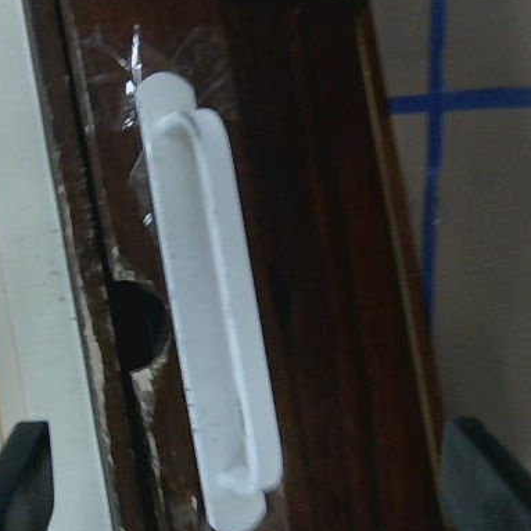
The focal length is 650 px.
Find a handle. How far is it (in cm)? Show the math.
Position in the image: (192, 178)
Endpoints: (173, 74), (251, 529)
Apparent size = sqrt((251 - 173)^2 + (529 - 74)^2) = 462 px
Actual size ≈ 20.1 cm
Depth = focal length * actual size / apparent size = 650 * 20.1 / 462 = 28.3 cm
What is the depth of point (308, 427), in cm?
31.9
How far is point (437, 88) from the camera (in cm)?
34.2
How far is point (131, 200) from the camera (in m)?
0.273
